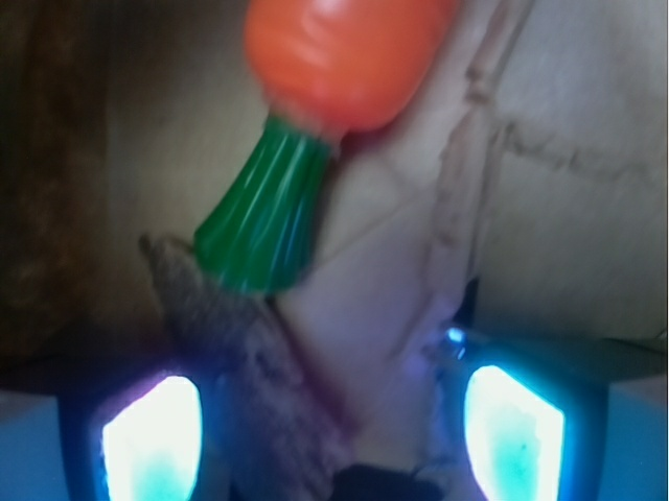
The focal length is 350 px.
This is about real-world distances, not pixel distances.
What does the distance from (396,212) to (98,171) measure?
0.082 m

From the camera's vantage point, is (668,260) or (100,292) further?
(100,292)

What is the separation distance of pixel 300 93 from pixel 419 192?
1.36 inches

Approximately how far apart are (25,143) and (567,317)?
0.143 meters

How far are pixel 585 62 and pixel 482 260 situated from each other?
0.161 feet

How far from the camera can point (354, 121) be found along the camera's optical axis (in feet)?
0.223

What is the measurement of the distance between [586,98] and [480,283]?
4.7 cm

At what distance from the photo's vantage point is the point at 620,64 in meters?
0.066

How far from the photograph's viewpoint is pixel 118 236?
0.095 meters

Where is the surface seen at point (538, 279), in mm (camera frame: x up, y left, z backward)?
(-6, -51, -78)

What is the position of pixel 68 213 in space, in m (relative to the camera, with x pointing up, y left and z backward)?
(0.012, 0.070, -0.093)

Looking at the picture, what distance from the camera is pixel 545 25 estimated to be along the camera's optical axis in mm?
69

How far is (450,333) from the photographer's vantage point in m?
0.080

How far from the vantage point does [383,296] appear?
8.2cm

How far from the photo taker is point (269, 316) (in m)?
0.082

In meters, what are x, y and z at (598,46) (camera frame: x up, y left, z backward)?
(0.046, -0.061, -0.067)

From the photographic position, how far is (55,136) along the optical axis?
3.49 inches

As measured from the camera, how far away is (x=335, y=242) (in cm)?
8.3

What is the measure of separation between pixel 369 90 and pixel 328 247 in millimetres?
36
